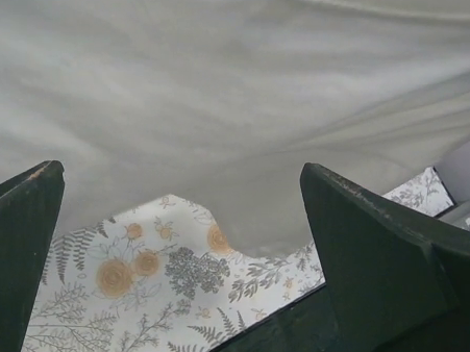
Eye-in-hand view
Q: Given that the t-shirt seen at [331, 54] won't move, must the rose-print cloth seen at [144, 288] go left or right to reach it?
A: right
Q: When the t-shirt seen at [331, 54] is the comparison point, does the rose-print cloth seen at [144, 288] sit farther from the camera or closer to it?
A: farther
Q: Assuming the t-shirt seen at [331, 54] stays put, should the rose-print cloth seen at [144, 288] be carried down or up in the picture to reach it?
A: up
